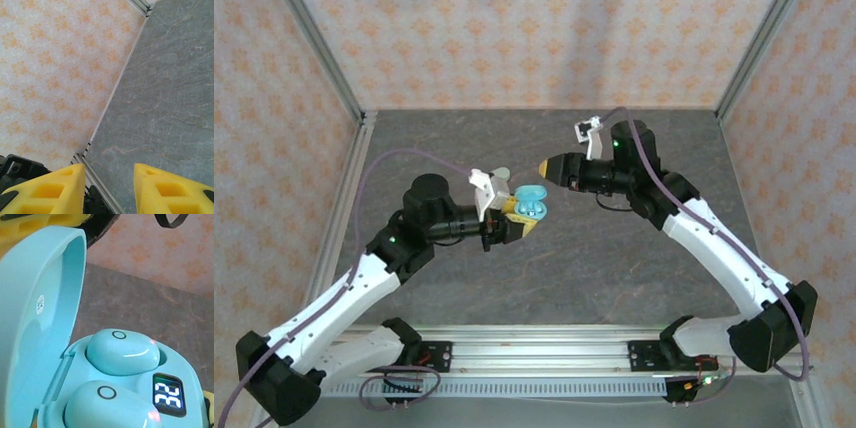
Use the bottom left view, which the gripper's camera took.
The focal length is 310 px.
(1) depth of the spot at pixel [82, 371]
Give it in metres.
Solution: Approx. 0.083m.
(2) Is it more than 0.1m from the camera to the display at [168, 396]?
Solution: No.
(3) What distance is the spot at pixel [91, 366] from the camera at (metres)?
Solution: Approx. 0.085m.
